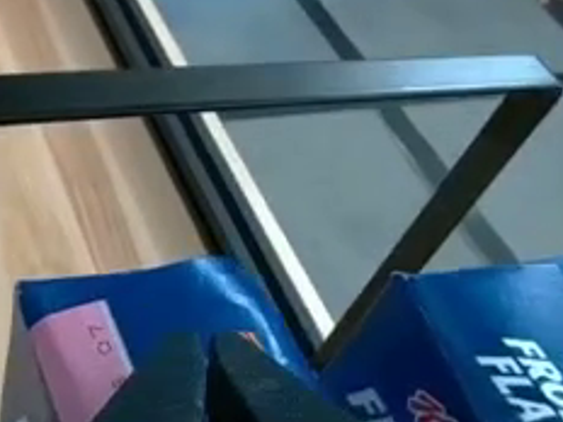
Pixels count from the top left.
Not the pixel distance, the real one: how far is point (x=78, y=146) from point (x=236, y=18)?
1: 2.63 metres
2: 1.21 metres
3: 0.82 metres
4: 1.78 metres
4
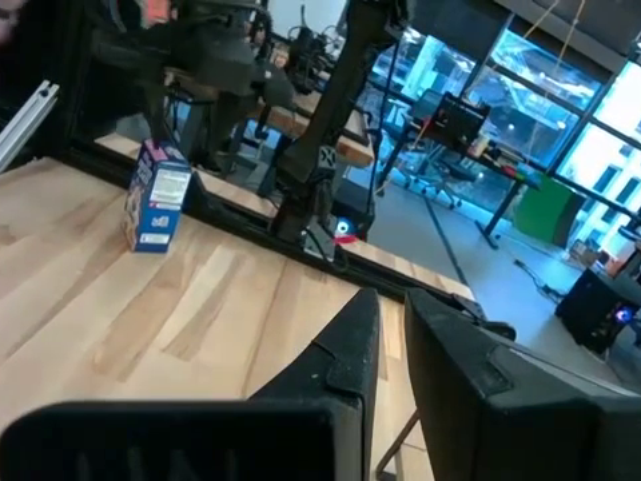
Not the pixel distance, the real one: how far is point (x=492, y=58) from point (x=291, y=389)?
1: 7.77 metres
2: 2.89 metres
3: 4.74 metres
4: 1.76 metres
3
